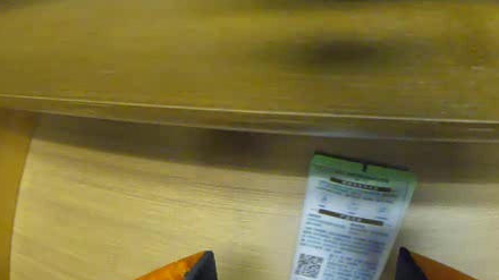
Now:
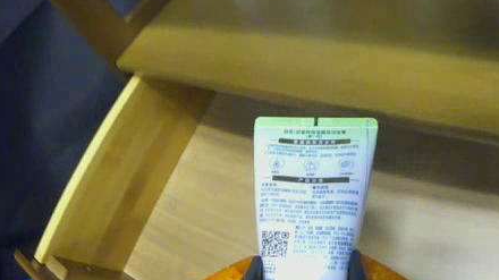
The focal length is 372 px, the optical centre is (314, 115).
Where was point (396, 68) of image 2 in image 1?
[213, 15]
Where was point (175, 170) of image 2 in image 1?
[18, 204]
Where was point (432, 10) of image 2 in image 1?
out of view
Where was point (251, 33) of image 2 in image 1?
[26, 8]
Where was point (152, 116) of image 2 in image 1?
out of view
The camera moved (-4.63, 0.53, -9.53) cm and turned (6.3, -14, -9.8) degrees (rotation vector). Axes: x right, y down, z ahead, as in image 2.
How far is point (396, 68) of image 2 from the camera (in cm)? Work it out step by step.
Same point in image 1: (213, 15)
Lens distortion: too large to triangulate
Depth by eye ≈ 21.2 cm
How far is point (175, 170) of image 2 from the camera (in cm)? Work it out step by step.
Same point in image 1: (18, 204)
Lens distortion: too large to triangulate
Depth by eye ≈ 35.7 cm
